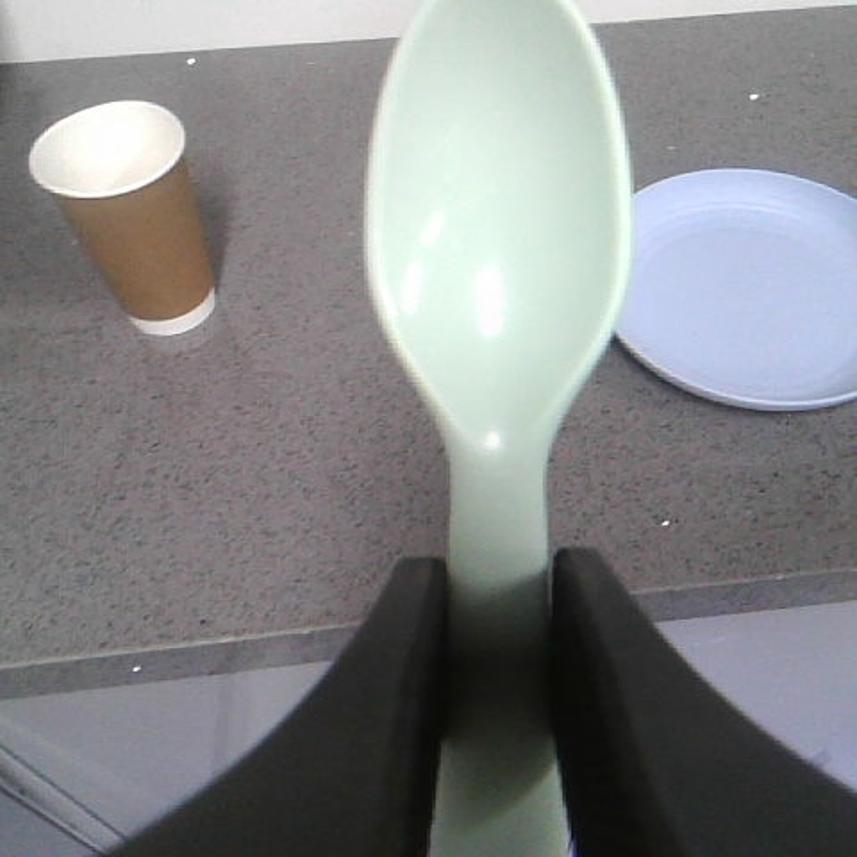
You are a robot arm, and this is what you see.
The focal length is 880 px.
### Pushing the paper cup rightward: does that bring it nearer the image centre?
Yes

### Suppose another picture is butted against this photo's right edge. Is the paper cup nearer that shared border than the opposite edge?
No

